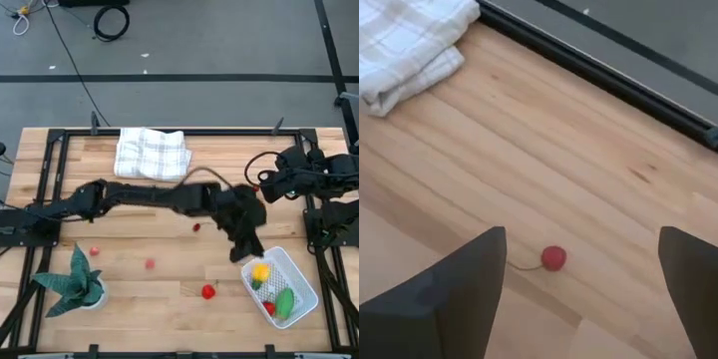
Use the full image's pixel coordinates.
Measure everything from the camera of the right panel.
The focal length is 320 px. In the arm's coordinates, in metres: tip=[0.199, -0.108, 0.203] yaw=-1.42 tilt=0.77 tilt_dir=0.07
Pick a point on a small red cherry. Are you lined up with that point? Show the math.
Small red cherry: at (554, 258)
Where the gripper would land if lowered vertically: (549, 290)
Gap right in the picture ≈ 0.004 m
Gap up in the picture ≈ 0.030 m
Picture right, in the arm's axes = (cos(yaw), sin(yaw)) = (cos(-1.42), sin(-1.42)) = (0.150, -0.989)
Picture up, in the arm's axes = (-sin(yaw), cos(yaw)) = (0.989, 0.150)
Move = gap right × picture right + gap up × picture up = 0.004 × (0.150, -0.989) + 0.030 × (0.989, 0.150) = (0.030, 0.001) m
Target = tip + move = (0.199, -0.108) + (0.030, 0.001) = (0.229, -0.107) m
Distance to move = √(0.030² + 0.001²) = 0.030 m
Lined up (within 0.02 m)? 0.030 ≥ 0.02, so no
